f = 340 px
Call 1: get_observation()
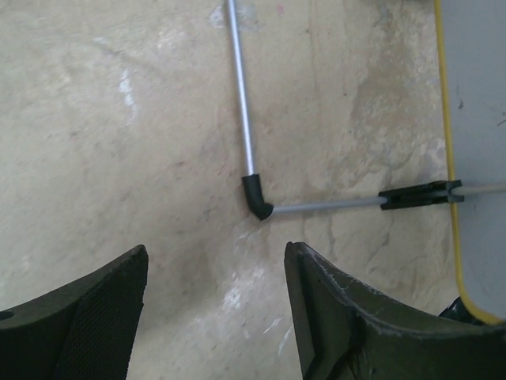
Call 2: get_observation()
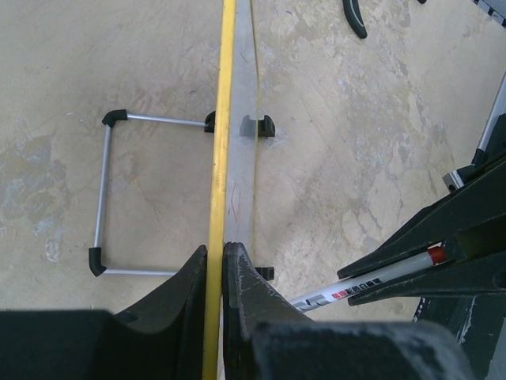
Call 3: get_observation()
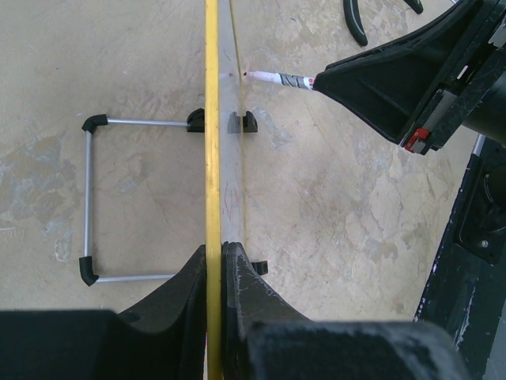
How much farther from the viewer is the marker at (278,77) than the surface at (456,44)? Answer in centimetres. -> 10.0 cm
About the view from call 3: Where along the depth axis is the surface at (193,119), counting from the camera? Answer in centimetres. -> 35.2 cm
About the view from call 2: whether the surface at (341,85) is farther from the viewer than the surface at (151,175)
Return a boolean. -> true
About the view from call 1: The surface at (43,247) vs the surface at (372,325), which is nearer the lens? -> the surface at (372,325)
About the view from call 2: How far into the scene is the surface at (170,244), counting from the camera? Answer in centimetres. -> 32.6 cm
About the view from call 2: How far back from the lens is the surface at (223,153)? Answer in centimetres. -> 13.8 cm
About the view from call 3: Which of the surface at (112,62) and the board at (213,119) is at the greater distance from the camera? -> the surface at (112,62)
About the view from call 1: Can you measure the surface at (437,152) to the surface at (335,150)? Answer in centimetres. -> 8.7 cm
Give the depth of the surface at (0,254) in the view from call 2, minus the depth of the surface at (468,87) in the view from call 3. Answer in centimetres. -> 9.2 cm
